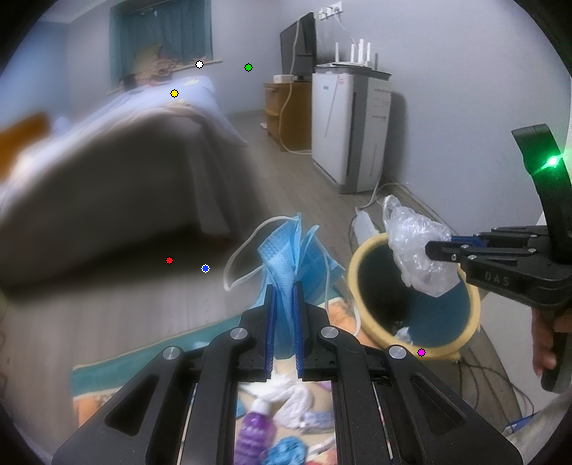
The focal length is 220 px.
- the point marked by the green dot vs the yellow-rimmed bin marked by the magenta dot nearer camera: the yellow-rimmed bin marked by the magenta dot
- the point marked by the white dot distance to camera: 202.5 centimetres
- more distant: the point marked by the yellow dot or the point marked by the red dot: the point marked by the red dot
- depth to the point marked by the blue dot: 69.0 centimetres
